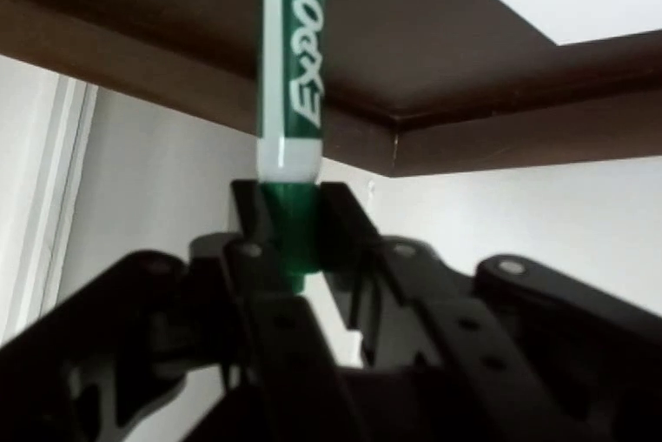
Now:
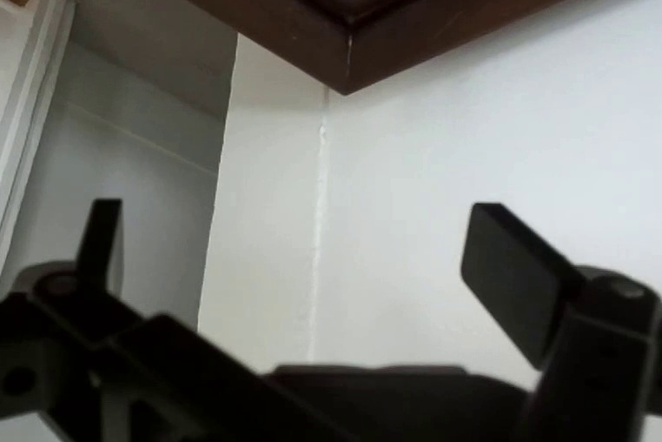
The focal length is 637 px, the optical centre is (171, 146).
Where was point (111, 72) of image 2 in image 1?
out of view
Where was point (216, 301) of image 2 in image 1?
hidden
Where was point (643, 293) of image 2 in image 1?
on the gripper
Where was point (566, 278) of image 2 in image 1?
on the gripper
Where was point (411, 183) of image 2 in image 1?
hidden
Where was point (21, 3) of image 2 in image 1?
out of view
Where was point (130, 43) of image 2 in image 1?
out of view
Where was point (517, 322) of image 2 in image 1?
on the gripper
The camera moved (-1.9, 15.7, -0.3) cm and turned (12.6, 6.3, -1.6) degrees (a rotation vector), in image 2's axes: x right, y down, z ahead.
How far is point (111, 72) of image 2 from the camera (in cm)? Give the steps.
Same point in image 1: out of view, so can't triangulate
Depth ~ 187.0 cm
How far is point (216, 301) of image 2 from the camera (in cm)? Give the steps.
Same point in image 1: hidden, so can't triangulate
Depth ~ 53.0 cm
